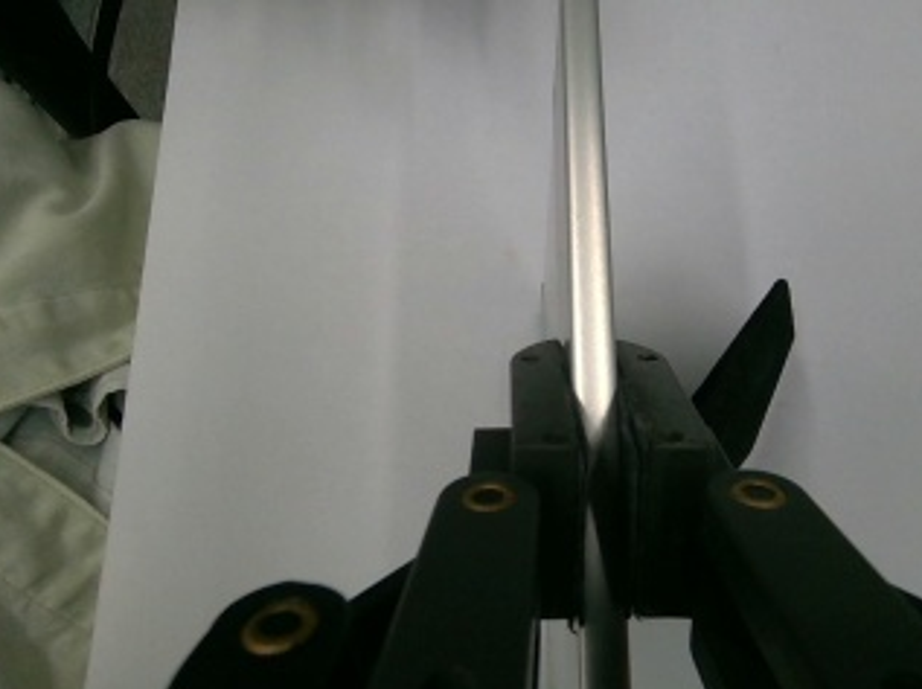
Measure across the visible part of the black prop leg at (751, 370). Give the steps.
True span ≈ 2.3 cm
Edge pixels: (720, 358), (777, 380)
Apparent span = √((777 − 720)² + (380 − 358)²) = 61 px
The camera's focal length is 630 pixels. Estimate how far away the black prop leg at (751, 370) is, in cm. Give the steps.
Distance from the camera = focal length × true span ÷ apparent span = 630 × 2.3 ÷ 61 = 23.8 cm
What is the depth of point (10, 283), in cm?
27.9
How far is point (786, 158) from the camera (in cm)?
26.2
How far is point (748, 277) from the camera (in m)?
0.252
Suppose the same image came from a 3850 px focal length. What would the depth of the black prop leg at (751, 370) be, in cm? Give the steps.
Distance from the camera = focal length × true span ÷ apparent span = 3850 × 2.3 ÷ 61 = 145.2 cm
